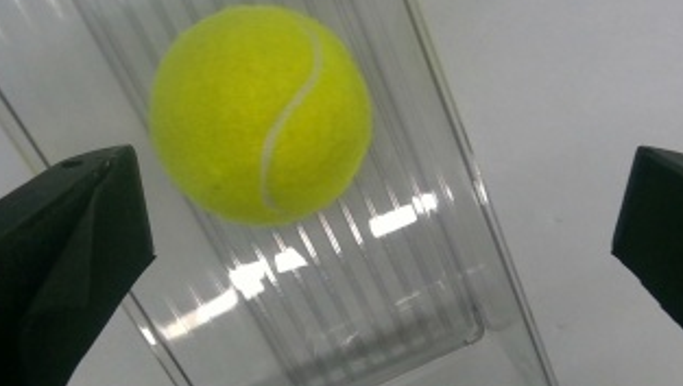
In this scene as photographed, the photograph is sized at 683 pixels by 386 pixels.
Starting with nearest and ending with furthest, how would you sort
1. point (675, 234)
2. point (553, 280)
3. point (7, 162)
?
point (675, 234) < point (7, 162) < point (553, 280)

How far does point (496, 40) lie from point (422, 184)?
0.237 feet

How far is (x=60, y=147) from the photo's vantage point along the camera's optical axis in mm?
169

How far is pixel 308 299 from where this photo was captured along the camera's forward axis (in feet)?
0.601

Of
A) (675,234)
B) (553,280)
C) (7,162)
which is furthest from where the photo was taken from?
(553,280)

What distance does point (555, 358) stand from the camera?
0.201 meters

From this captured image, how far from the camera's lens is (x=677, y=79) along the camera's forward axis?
219 mm

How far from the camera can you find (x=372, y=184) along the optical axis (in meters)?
0.190

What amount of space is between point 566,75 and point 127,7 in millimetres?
183

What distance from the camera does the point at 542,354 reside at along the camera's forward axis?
0.200 meters

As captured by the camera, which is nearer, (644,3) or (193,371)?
(193,371)

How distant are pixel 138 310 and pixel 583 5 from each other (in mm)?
228

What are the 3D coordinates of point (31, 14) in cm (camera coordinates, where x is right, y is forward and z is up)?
(-10.8, 17.0, 6.3)

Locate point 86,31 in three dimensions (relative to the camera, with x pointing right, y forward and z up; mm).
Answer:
(-91, 173, 58)

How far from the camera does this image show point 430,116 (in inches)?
7.71

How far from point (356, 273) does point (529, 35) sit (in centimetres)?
12.9

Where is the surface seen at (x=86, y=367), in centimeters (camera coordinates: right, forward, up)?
(-8.8, 16.8, -6.1)

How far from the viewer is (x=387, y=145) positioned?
19.2cm

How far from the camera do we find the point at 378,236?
0.621ft

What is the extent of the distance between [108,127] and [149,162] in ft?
0.061

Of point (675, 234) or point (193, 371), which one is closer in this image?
point (675, 234)

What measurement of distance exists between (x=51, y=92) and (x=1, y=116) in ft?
0.058
